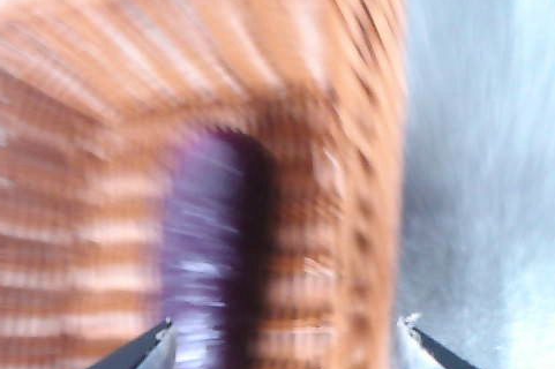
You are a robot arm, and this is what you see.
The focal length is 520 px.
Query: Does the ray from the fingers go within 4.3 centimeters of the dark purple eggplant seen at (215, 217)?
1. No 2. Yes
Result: 2. Yes
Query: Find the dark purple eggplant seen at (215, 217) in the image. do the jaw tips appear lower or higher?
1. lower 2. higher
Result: 1. lower
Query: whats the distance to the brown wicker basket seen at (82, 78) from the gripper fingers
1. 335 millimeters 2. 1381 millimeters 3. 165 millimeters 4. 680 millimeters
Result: 3. 165 millimeters
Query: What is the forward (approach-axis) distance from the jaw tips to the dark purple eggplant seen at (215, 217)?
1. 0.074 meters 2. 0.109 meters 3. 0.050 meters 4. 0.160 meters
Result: 3. 0.050 meters
